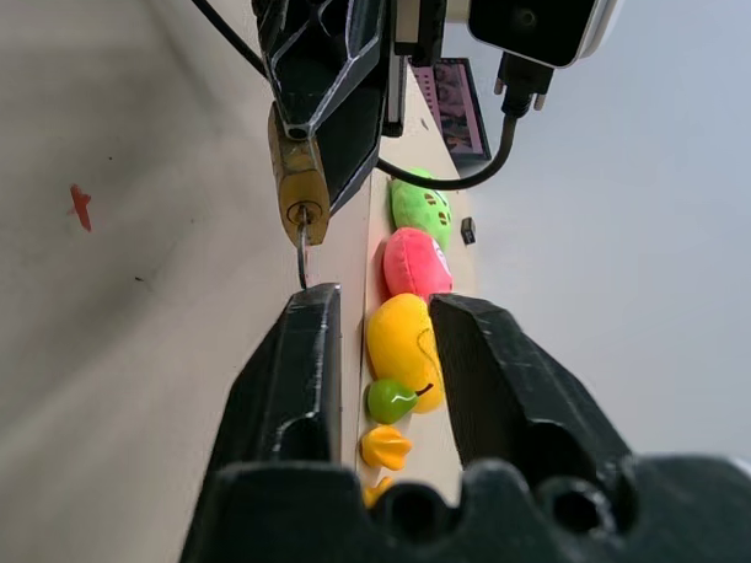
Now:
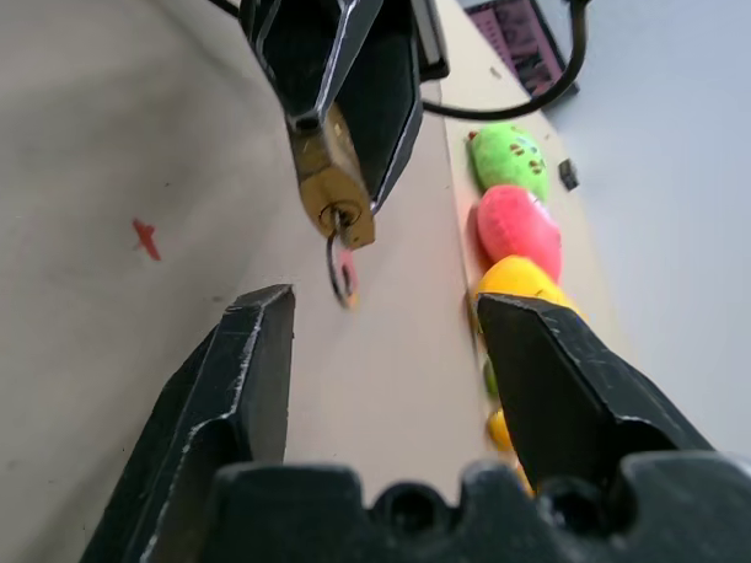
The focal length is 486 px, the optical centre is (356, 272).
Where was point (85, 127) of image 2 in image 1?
[42, 89]
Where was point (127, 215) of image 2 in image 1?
[66, 181]
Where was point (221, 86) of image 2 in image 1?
[178, 80]
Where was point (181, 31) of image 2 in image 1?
[150, 19]
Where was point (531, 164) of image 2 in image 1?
[440, 215]
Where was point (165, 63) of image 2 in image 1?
[130, 45]
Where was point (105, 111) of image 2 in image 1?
[64, 78]
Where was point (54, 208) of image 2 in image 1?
out of view
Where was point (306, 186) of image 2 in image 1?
moved
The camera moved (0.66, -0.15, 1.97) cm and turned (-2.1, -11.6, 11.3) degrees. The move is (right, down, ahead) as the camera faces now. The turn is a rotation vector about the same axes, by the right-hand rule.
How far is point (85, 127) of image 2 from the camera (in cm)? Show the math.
In image 1: (42, 89)
Lens distortion: small
Corrected for the turn = (42, 89) rotated by (2.1, 11.6, -11.3) degrees = (136, 139)
Parallax in x = 136 - 85 = 51 px
Pixels from centre = 136 - 356 = -220 px
Depth = (focal length * move right - pixels from centre * move ahead) / parallax = (486 * 0.66 - (-220) * 1.97) / 51 = (320.76 - (-433.4)) / 51 = 754.16 / 51 = 14.8 cm
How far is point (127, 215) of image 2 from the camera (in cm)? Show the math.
In image 1: (66, 181)
Lens distortion: small
Corrected for the turn = (66, 181) rotated by (2.1, 11.6, -11.3) degrees = (173, 216)
Parallax in x = 173 - 127 = 46 px
Pixels from centre = 173 - 356 = -183 px
Depth = (focal length * move right - pixels from centre * move ahead) / parallax = (486 * 0.66 - (-183) * 1.97) / 46 = (320.76 - (-360.51)) / 46 = 681.27 / 46 = 14.8 cm
